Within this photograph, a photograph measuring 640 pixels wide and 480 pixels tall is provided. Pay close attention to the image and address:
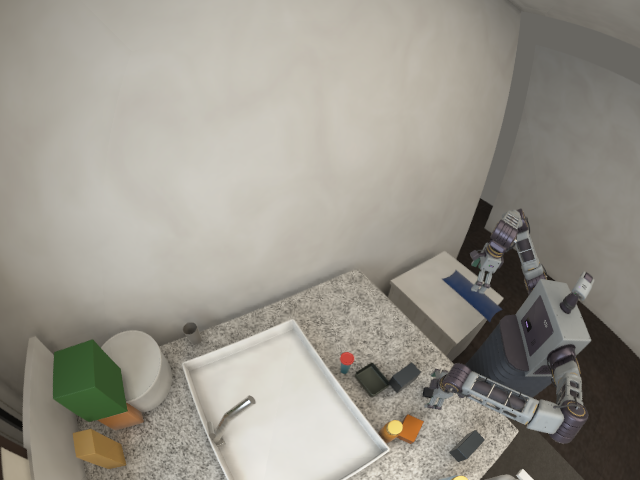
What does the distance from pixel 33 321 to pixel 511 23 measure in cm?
312.1

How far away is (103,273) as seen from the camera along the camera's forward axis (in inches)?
31.78

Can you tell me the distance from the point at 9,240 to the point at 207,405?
36.81 inches

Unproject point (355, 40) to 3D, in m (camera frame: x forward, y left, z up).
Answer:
(0.842, -0.131, 0.737)

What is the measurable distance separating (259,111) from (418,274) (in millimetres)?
1468

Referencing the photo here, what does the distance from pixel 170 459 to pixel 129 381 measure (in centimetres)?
31.9

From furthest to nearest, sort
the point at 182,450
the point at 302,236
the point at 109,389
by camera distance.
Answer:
the point at 302,236 → the point at 182,450 → the point at 109,389

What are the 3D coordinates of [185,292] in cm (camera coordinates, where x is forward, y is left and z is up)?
(107.0, 56.7, -22.1)

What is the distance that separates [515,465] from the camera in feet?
3.831

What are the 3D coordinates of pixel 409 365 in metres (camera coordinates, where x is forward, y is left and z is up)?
(0.916, -0.328, -0.460)

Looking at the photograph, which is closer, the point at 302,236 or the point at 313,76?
the point at 313,76

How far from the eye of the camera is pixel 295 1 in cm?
65.8

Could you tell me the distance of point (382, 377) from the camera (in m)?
0.976

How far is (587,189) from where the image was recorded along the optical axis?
6.705ft

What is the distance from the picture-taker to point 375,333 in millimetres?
1162

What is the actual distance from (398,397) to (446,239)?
1.588m

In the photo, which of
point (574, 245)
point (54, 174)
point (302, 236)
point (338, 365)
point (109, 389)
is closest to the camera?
point (54, 174)

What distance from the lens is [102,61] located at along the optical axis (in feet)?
1.572

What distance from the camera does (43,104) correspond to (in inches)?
16.87

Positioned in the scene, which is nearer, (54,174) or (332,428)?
(54,174)

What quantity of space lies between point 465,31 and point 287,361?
182.7cm

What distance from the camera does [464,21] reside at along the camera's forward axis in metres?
1.005

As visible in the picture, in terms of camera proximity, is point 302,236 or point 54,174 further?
point 302,236
